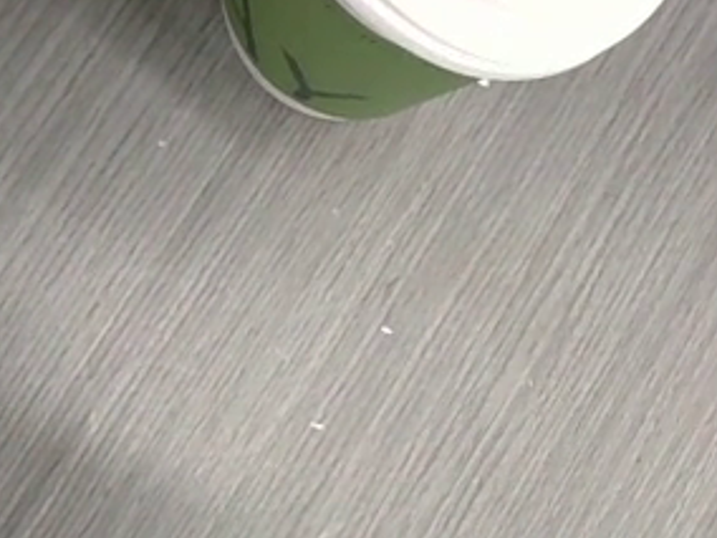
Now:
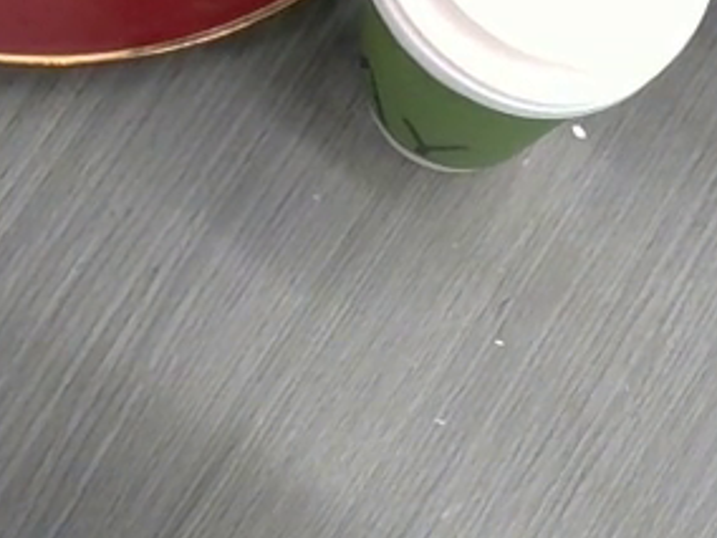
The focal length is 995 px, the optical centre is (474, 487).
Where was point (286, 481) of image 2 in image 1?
[128, 502]
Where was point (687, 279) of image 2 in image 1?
[598, 258]
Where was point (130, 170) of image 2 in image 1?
out of view
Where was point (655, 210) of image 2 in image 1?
[564, 177]
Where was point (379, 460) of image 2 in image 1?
[244, 474]
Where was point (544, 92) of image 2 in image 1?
[500, 45]
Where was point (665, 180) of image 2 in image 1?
[576, 142]
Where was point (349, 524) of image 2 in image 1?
out of view
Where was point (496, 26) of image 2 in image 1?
out of view
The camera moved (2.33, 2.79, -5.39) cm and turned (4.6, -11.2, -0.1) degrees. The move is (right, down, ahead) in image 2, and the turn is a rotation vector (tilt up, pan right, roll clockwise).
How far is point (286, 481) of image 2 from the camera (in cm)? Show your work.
Match in image 1: (128, 502)
Lens distortion: small
Corrected for the turn = (128, 502) rotated by (-4.6, 11.2, 0.1) degrees = (334, 579)
Shift in y = 579 − 481 = 98 px
Pixels from centre = 579 − 487 = 92 px
Depth = (focal length × move down − pixels from centre × move ahead) ÷ shift = (995 × 2.79 − 92 × (-5.39)) ÷ 98 = (2776.05 − (-495.88)) ÷ 98 = 3271.93 ÷ 98 = 33.4 cm
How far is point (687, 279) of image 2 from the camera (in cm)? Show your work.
Match in image 1: (598, 258)
Lens distortion: small
Corrected for the turn = (598, 258) rotated by (-4.6, 11.2, 0.1) degrees = (800, 333)
Shift in x = 800 − 687 = 113 px
Pixels from centre = 800 − 474 = 326 px
Depth = (focal length × move right − pixels from centre × move ahead) ÷ shift = (995 × 2.33 − 326 × (-5.39)) ÷ 113 = (2318.35 − (-1757.14)) ÷ 113 = 4075.49 ÷ 113 = 36.1 cm
